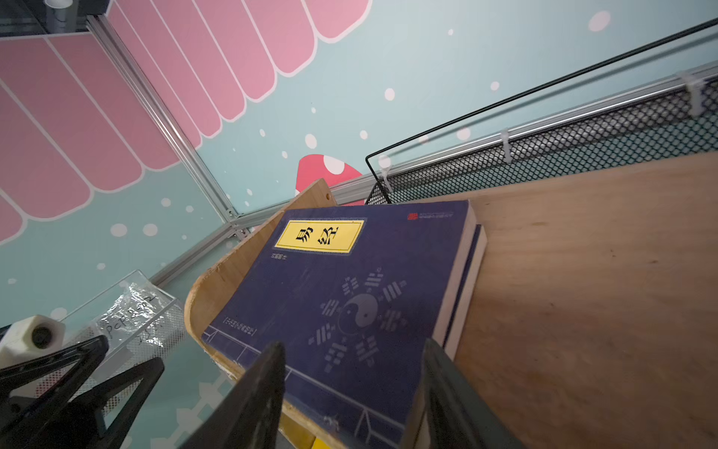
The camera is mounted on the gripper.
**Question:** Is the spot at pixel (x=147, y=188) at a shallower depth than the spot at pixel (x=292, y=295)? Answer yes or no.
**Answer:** no

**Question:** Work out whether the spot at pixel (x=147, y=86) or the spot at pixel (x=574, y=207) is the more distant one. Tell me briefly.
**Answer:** Farther: the spot at pixel (x=147, y=86)

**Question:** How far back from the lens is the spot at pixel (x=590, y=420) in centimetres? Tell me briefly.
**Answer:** About 8.1 cm.

